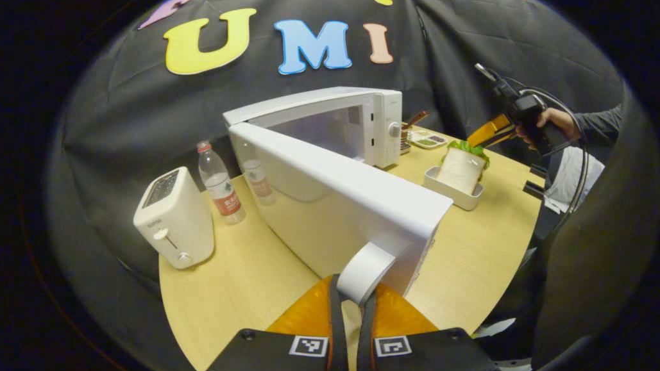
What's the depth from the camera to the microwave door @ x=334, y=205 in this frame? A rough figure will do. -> ~135 mm
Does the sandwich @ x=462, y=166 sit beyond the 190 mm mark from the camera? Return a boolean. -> True
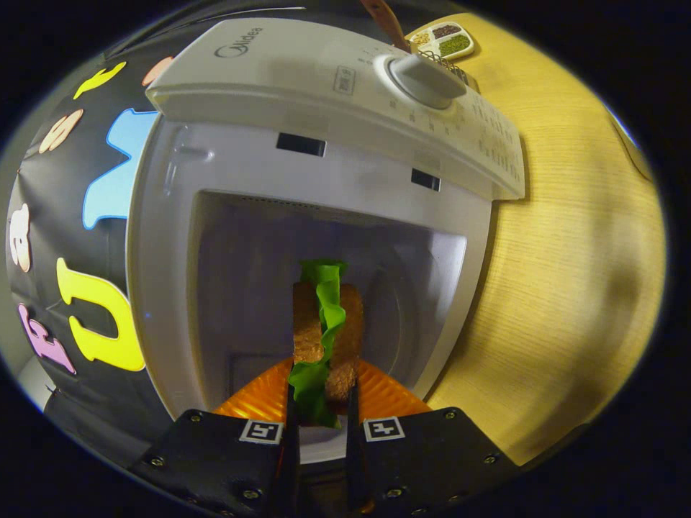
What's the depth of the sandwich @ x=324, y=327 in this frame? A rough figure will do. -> ~109 mm
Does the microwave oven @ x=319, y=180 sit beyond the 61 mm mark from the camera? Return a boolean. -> True
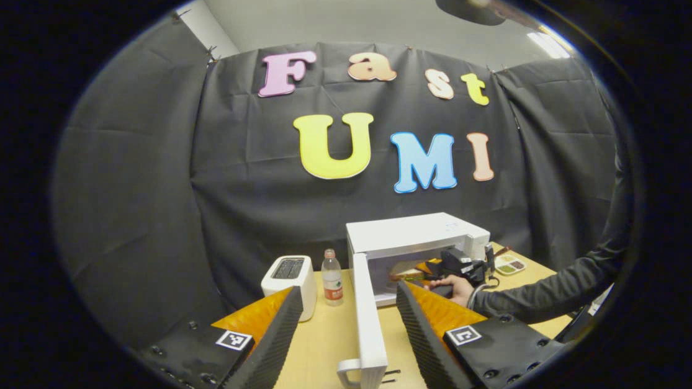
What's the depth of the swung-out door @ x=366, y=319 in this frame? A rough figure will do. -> ~243 mm
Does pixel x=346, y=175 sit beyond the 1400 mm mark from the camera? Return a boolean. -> False
